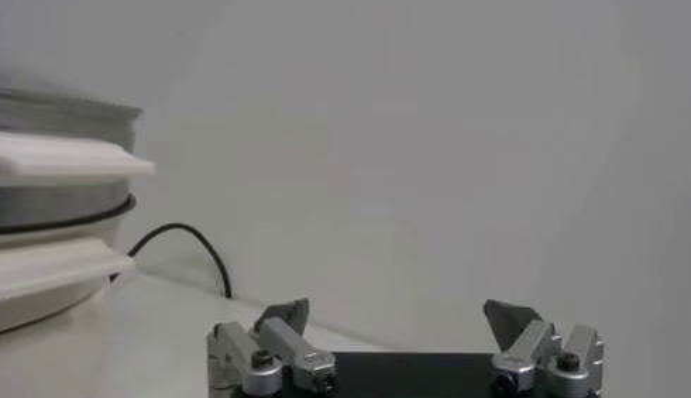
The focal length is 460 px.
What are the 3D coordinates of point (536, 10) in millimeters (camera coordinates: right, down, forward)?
(189, -186, 441)

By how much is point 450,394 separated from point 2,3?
2.896 feet

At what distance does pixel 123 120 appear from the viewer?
0.316 m

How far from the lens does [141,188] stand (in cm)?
65.0

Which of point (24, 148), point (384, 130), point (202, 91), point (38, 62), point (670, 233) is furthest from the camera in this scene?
point (38, 62)

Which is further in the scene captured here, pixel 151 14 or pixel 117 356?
pixel 151 14

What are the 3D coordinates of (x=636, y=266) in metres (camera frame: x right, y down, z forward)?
(0.279, 0.064, 0.421)

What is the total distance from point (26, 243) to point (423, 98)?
0.371 m

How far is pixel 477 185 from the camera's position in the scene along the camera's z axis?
47.5 cm

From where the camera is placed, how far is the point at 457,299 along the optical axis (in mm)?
491

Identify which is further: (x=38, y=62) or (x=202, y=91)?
(x=38, y=62)

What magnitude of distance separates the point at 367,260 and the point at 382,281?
0.030 m

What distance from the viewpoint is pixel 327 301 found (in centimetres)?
55.0

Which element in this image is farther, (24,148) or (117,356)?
(117,356)

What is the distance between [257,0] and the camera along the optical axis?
1.851ft

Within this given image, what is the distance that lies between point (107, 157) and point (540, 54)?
1.275 feet

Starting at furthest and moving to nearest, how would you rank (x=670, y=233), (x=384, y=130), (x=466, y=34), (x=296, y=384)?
(x=384, y=130)
(x=466, y=34)
(x=670, y=233)
(x=296, y=384)

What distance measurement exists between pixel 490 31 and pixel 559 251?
0.765ft

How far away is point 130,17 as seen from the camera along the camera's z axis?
0.640 meters

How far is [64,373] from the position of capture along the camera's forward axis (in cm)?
30.8

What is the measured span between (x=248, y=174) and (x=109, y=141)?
0.281m

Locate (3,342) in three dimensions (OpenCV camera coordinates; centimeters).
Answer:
(-18.6, 7.8, 26.3)

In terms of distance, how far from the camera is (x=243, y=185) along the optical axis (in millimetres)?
585
